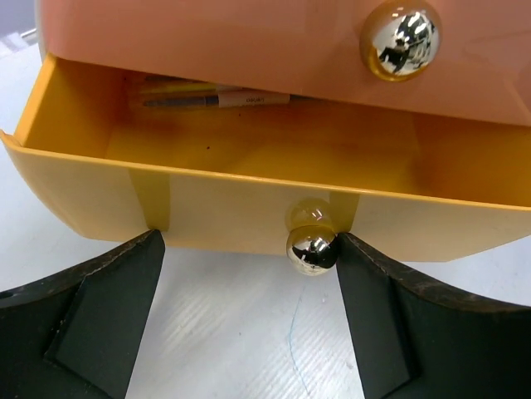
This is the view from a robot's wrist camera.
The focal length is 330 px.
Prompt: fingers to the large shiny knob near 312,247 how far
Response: 3.2 centimeters

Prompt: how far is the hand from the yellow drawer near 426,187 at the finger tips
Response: 13.3 centimeters

